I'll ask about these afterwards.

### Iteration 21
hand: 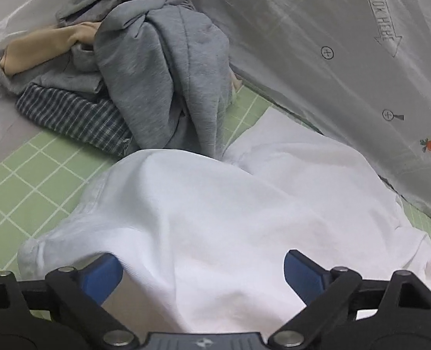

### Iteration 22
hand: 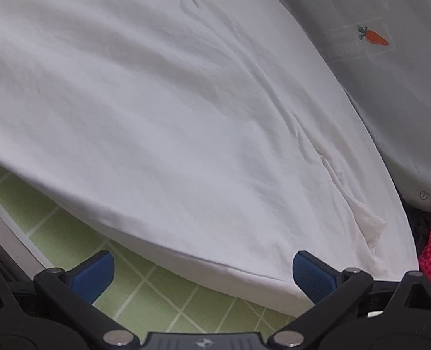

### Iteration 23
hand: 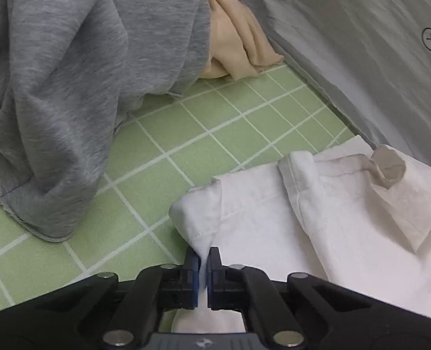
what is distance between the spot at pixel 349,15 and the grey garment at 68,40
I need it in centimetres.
It comes to 33.6 centimeters.
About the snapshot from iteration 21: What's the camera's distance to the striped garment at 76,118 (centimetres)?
31.3 centimeters.
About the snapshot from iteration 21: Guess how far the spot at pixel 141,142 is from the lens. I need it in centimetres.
Its depth is about 32.1 centimeters.
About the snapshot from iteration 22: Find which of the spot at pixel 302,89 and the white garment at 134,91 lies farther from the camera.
The farther one is the spot at pixel 302,89.
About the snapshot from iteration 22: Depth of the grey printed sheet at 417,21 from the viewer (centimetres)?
That's 42.4 centimeters.
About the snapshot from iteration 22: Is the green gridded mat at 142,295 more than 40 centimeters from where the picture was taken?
No.
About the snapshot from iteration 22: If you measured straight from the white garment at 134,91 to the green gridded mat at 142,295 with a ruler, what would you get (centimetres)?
Roughly 15.9 centimeters.
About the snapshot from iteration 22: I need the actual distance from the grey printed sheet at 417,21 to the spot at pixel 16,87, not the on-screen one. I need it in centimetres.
About 66.8 centimeters apart.
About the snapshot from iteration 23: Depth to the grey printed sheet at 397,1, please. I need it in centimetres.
It's roughly 24.2 centimeters from the lens.
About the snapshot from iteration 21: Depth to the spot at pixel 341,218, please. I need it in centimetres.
The spot at pixel 341,218 sits about 43.9 centimeters away.
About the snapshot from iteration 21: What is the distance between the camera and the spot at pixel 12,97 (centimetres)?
That's 33.5 centimeters.
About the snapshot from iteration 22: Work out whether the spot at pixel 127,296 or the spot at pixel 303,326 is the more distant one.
The spot at pixel 127,296, I'd say.
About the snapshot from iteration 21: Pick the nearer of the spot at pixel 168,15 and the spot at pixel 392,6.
The spot at pixel 168,15.
